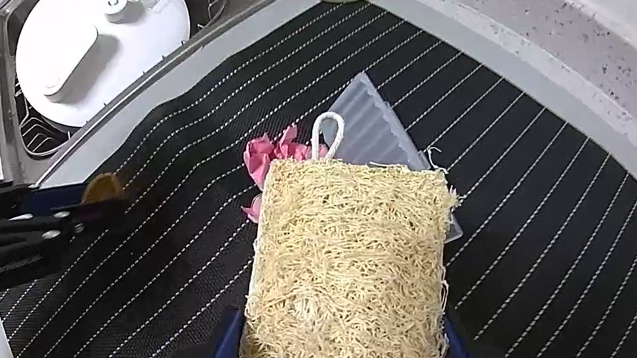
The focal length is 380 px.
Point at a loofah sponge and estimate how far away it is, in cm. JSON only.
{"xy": [344, 314], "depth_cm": 10.4}
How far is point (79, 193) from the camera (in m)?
0.216
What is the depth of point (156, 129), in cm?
27.4
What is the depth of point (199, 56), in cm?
31.2
